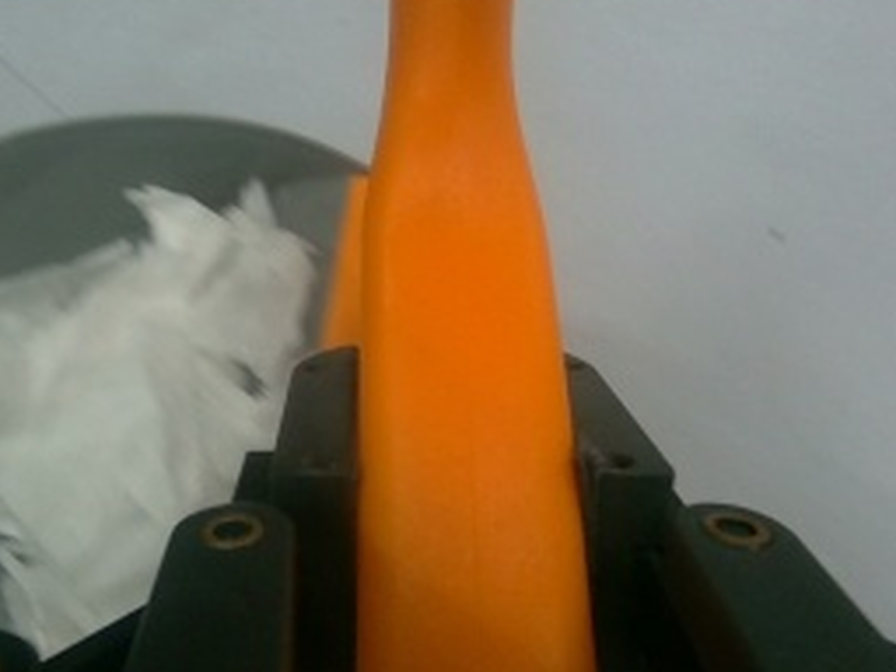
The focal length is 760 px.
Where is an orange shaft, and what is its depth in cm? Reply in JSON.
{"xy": [477, 631], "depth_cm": 7.1}
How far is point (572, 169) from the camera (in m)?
0.191
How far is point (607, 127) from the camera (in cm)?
19.5
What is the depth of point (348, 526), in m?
0.077
